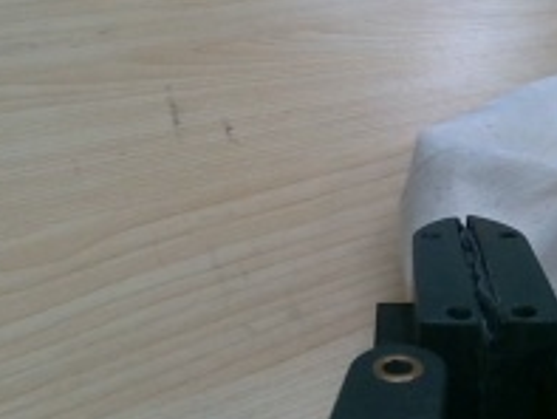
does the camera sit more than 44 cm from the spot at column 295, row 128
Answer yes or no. no
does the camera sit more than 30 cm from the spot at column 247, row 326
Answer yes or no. no
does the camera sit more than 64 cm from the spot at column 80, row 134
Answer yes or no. no
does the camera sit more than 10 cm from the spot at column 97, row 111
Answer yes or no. yes
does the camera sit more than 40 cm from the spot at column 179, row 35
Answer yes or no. no
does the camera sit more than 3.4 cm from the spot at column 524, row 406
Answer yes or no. yes
